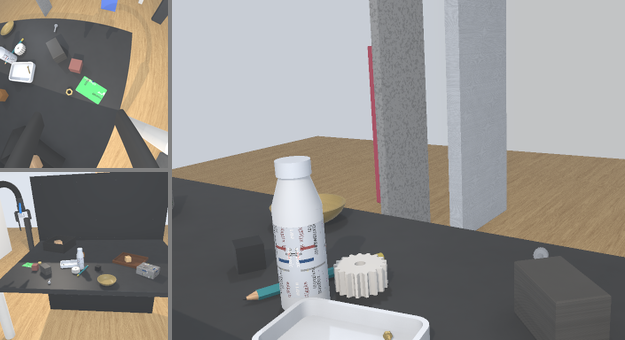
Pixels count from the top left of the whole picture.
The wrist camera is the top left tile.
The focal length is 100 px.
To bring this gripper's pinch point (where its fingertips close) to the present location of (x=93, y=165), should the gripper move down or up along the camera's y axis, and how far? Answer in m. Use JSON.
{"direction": "down", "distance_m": 0.259}

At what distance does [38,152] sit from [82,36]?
42.2 centimetres

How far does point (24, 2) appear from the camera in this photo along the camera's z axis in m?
1.567

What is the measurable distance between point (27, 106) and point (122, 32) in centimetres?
46.4

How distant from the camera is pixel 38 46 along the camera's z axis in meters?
0.351

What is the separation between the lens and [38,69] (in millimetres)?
334

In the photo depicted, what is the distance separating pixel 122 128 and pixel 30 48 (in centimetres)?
41.7

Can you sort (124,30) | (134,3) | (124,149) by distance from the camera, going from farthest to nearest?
1. (134,3)
2. (124,149)
3. (124,30)

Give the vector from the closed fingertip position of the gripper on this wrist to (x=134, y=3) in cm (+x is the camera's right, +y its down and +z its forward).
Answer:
(105.0, -161.5, 127.3)

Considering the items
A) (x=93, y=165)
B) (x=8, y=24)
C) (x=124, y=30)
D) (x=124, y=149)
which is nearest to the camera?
(x=93, y=165)

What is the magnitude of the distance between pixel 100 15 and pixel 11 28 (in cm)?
140.7

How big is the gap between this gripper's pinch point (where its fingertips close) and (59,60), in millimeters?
276

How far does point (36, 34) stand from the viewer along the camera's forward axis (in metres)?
0.362

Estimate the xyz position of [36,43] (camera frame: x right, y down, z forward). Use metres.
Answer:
(-0.195, -0.169, 0.354)

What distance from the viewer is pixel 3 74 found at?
1.130 ft

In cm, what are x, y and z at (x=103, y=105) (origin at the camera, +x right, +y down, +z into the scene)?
(6.1, 6.8, 30.2)

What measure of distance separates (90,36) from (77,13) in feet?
4.604

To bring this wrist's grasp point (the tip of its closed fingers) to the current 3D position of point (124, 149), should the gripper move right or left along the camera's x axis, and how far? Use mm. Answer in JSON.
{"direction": "right", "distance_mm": 529}

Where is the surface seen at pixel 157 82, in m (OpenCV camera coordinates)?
(1.011, -0.026, 1.109)

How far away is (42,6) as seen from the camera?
1170mm

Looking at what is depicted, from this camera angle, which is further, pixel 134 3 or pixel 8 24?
pixel 134 3

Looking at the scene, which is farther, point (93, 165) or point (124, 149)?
point (124, 149)

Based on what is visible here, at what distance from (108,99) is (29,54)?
0.346m

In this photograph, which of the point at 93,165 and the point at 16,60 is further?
the point at 16,60

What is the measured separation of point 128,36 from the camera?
0.335 metres

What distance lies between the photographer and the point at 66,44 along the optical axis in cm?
34.3

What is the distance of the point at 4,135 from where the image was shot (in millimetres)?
301
